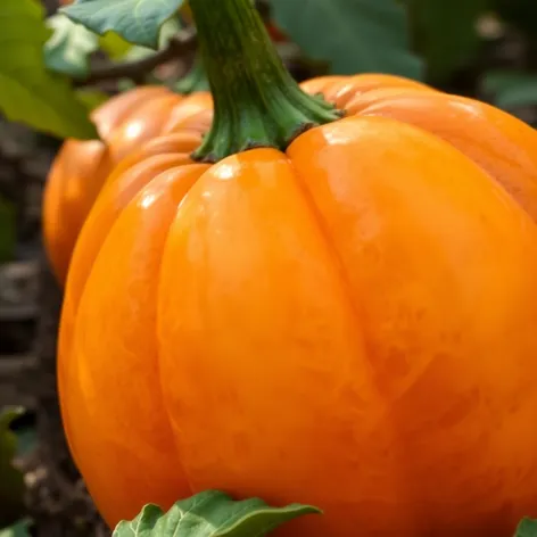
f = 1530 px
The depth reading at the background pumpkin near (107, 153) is thirty-one inches.
